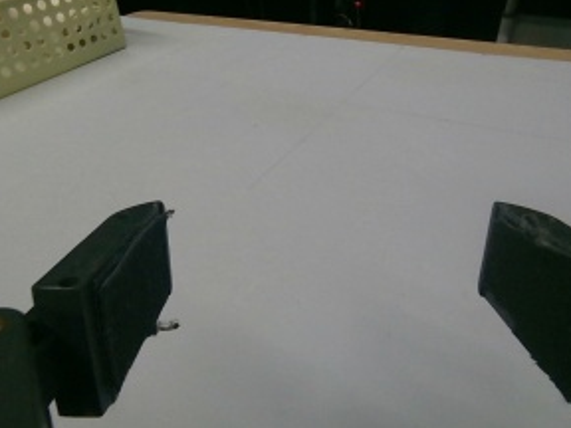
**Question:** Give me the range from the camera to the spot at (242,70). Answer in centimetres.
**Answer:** Its depth is about 43 cm.

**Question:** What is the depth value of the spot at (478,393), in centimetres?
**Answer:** It's 15 cm away.

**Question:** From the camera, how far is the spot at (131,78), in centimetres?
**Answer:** Its depth is about 44 cm.

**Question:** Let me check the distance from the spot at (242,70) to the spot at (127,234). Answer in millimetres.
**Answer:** I'd say 377 mm.

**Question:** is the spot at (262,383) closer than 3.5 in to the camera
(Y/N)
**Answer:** N

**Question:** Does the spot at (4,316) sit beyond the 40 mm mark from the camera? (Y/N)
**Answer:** Y

